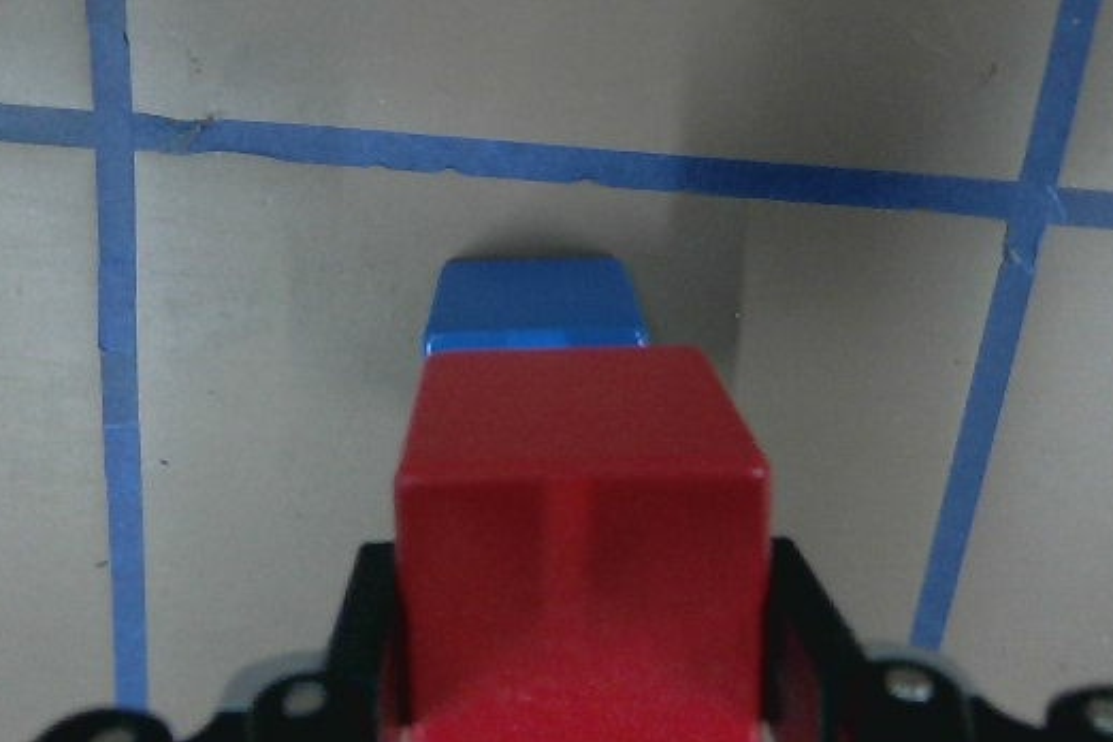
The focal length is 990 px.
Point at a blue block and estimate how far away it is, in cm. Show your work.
Position in the image: (536, 308)
Opposite edges: (431, 309), (635, 296)
Span in pixels = √((635 − 431)² + (309 − 296)²) = 204 px
True span ≈ 4.8 cm
Distance = focal length × true span ÷ span in pixels = 990 × 4.8 ÷ 204 = 23.3 cm
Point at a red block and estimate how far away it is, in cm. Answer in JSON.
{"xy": [583, 534], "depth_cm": 13.1}
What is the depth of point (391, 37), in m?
0.243
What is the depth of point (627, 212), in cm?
25.5
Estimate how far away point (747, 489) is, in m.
0.130
